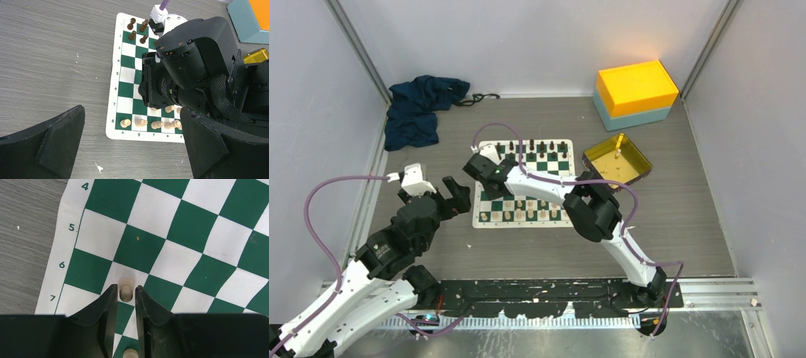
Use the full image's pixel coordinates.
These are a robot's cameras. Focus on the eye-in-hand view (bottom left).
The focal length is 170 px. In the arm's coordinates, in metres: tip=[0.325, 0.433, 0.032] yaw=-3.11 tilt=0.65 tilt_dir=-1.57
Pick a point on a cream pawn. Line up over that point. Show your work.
Cream pawn: pixel (125, 293)
Going straight down, the gripper lands at: (125, 288)
Gap right in the image ≈ 0.000 m
Gap up in the image ≈ -0.001 m
Image right, in the arm's axes = (cos(yaw), sin(yaw)) = (cos(-3.11), sin(-3.11)) = (-1.000, -0.032)
Image up, in the arm's axes = (-sin(yaw), cos(yaw)) = (0.032, -1.000)
Move = gap right * image right + gap up * image up = 0.000 * (-1.000, -0.032) + (-0.001) * (0.032, -1.000) = (0.000, 0.001) m
New position = tip + move = (0.325, 0.433) + (0.000, 0.001) = (0.325, 0.434) m
Distance to move = sqrt(0.000^2 + 0.001^2) = 0.001 m
Lined up already (within 0.02 m)? 0.001 < 0.02, so yes
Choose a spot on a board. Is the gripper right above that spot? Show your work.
Board: pixel (194, 224)
Going straight down, the gripper lands at: (125, 288)
Gap right in the image ≈ 0.062 m
Gap up in the image ≈ 0.057 m
Image right, in the arm's axes = (cos(yaw), sin(yaw)) = (cos(-3.11), sin(-3.11)) = (-1.000, -0.032)
Image up, in the arm's axes = (-sin(yaw), cos(yaw)) = (0.032, -1.000)
Move = gap right * image right + gap up * image up = 0.062 * (-1.000, -0.032) + 0.057 * (0.032, -1.000) = (-0.060, -0.059) m
New position = tip + move = (0.325, 0.433) + (-0.060, -0.059) = (0.265, 0.374) m
Distance to move = sqrt((-0.060)^2 + (-0.059)^2) = 0.084 m
Lined up (within 0.02 m)? 0.084 >= 0.02, so no
